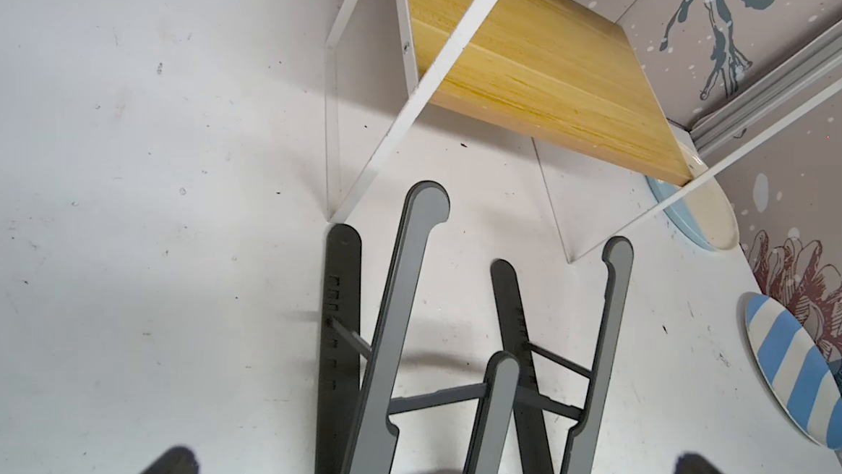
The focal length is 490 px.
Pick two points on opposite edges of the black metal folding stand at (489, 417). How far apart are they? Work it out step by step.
True span ≈ 20.5 cm
Edge pixels: (317, 407), (600, 424)
Span in the image = √((600 - 317)² + (424 - 407)²) = 284 px
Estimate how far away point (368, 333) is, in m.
0.38
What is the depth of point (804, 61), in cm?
83.7
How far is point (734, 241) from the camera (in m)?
0.79
